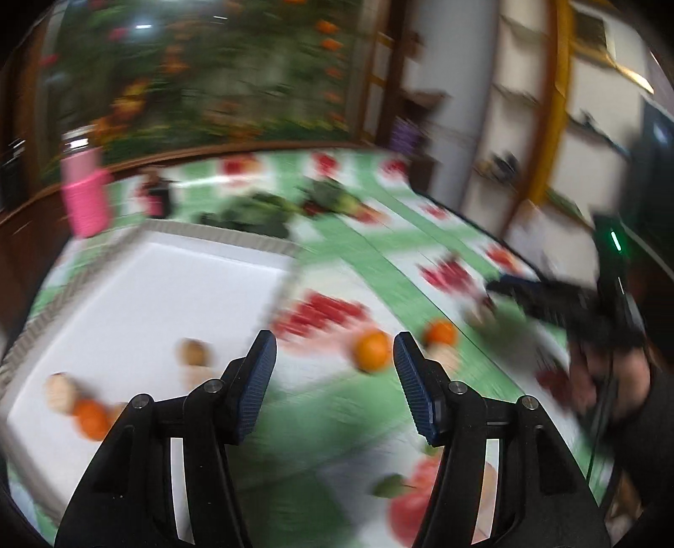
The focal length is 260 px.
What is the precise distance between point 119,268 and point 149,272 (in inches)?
1.86

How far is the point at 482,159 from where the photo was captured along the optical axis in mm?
1139

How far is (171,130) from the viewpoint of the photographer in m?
0.89

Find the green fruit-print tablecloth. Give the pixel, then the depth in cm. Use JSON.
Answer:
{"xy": [337, 426], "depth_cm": 15.9}

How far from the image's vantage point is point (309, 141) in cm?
125.5

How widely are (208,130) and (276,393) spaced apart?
1.24m

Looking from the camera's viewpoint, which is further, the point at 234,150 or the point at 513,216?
the point at 513,216

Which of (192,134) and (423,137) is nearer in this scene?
(192,134)

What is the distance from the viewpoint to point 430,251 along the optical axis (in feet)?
1.29

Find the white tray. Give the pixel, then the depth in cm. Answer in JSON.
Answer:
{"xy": [139, 295], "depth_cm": 21.8}

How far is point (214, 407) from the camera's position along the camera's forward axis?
6.4 cm

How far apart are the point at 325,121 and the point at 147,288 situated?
136.2 centimetres

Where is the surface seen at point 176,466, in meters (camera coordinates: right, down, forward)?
(-0.100, 0.121, 0.108)

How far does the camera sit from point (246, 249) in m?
0.28

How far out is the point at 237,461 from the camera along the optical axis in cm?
12.5

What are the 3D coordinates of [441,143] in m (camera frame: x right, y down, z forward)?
(0.753, -0.930, 1.541)

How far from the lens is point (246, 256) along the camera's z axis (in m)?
0.28

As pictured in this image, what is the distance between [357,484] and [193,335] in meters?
0.17

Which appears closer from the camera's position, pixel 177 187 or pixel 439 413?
pixel 439 413

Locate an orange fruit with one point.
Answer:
[89, 418]
